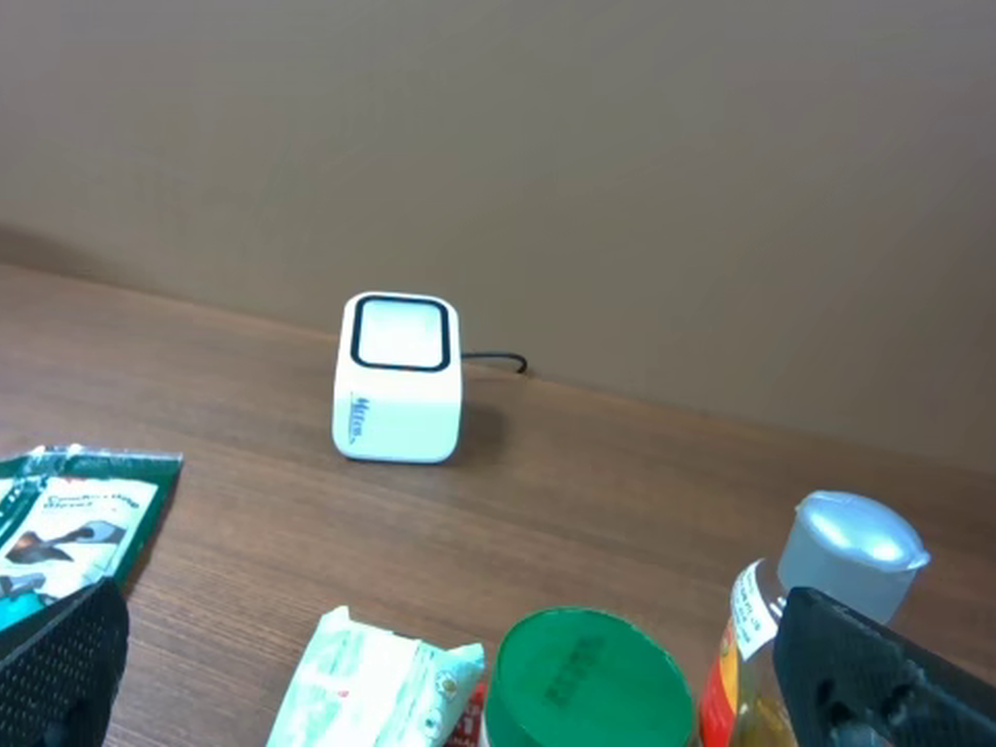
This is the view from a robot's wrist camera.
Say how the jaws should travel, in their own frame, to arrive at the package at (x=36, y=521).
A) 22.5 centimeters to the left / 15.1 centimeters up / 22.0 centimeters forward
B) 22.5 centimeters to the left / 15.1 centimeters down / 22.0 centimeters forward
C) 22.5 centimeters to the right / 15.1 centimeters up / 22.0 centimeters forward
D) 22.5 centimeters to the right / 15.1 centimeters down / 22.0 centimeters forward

B

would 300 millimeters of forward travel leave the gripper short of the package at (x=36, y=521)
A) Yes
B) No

B

